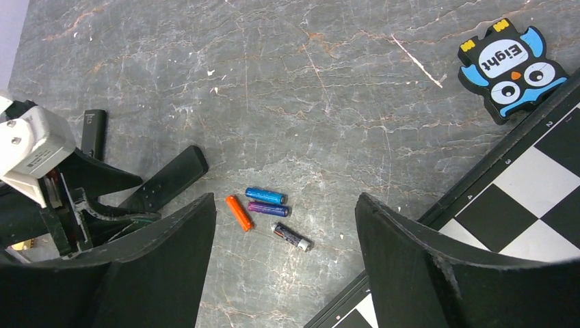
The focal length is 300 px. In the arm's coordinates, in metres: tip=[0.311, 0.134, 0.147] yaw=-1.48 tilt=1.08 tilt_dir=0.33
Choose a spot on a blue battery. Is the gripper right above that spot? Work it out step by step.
Blue battery: pixel (267, 196)
Spot straight below the gripper: (348, 201)
Gap right in the image ≈ -0.081 m
Gap up in the image ≈ 0.005 m
Image right, in the arm's axes = (cos(yaw), sin(yaw)) = (cos(-1.48), sin(-1.48)) = (0.091, -0.996)
Image up, in the arm's axes = (-sin(yaw), cos(yaw)) = (0.996, 0.091)
Move = gap right · image right + gap up · image up = -0.081 · (0.091, -0.996) + 0.005 · (0.996, 0.091) = (-0.002, 0.081) m
Goal = tip + move = (0.311, 0.134) + (-0.002, 0.081) = (0.309, 0.215) m
Length of the move = √((-0.002)² + 0.081²) = 0.081 m
Lined up (within 0.02 m)? 0.081 ≥ 0.02, so no
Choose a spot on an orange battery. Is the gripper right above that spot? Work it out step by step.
Orange battery: pixel (232, 201)
Spot straight below the gripper: (348, 201)
Gap right in the image ≈ -0.124 m
Gap up in the image ≈ 0.001 m
Image right, in the arm's axes = (cos(yaw), sin(yaw)) = (cos(-1.48), sin(-1.48)) = (0.091, -0.996)
Image up, in the arm's axes = (-sin(yaw), cos(yaw)) = (0.996, 0.091)
Move = gap right · image right + gap up · image up = -0.124 · (0.091, -0.996) + 0.001 · (0.996, 0.091) = (-0.010, 0.124) m
Goal = tip + move = (0.311, 0.134) + (-0.010, 0.124) = (0.301, 0.258) m
Length of the move = √((-0.010)² + 0.124²) = 0.124 m
Lined up (within 0.02 m)? 0.124 ≥ 0.02, so no
